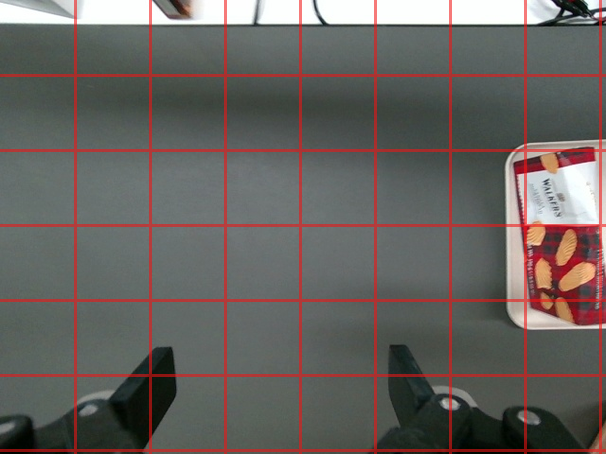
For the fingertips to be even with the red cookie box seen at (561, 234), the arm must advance 29.8 cm.
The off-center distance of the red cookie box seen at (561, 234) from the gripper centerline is 33.5 cm right.
